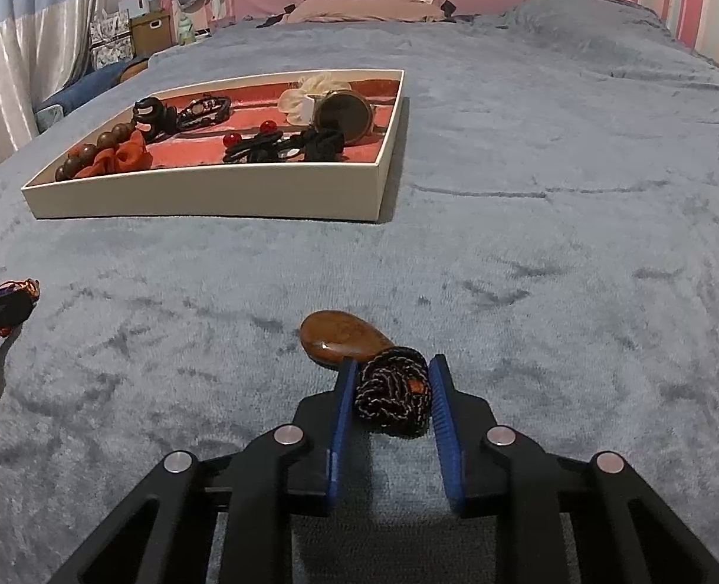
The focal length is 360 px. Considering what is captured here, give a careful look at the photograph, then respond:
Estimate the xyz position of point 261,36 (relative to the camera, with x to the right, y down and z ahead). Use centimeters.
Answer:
(-31.7, -76.8, 88.2)

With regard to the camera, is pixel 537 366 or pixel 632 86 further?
pixel 632 86

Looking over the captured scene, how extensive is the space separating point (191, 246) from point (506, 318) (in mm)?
165

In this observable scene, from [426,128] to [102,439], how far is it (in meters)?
0.316

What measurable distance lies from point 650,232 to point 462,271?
0.139 metres

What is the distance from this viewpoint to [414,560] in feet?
0.277

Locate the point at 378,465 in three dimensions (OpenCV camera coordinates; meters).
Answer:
(0.005, 0.056, 0.108)

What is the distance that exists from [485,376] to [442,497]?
0.048 metres

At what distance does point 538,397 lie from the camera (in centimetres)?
11.8

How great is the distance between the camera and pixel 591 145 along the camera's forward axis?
0.271 meters

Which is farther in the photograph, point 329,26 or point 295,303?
point 329,26

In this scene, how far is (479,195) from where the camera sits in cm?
21.3

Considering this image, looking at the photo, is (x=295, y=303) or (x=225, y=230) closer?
(x=295, y=303)

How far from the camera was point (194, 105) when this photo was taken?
0.347 meters

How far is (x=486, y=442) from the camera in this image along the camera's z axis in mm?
71

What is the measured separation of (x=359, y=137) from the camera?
0.260 metres

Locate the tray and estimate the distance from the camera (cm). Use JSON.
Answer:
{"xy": [213, 192], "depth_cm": 19.3}

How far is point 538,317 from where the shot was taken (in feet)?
0.469

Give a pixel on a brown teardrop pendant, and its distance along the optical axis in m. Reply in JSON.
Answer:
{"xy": [340, 342], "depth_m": 0.131}

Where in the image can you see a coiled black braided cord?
(393, 395)
